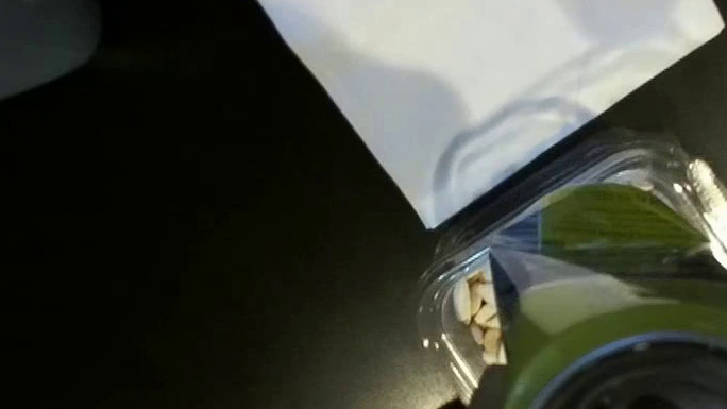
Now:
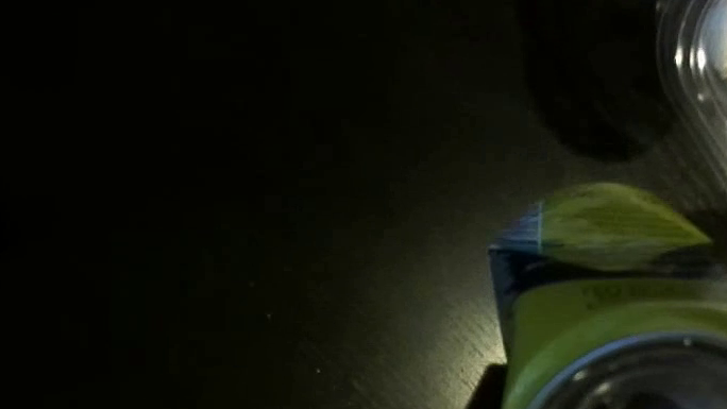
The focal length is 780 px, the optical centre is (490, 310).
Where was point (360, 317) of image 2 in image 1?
out of view
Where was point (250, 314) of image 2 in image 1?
out of view
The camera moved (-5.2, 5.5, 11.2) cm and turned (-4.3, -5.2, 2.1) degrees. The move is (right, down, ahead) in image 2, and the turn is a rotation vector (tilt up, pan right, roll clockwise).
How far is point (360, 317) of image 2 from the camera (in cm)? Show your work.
In image 1: out of view, so can't triangulate
Estimated depth ~ 35.3 cm
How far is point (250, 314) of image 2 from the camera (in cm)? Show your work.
In image 1: out of view, so can't triangulate
Estimated depth ~ 35.8 cm
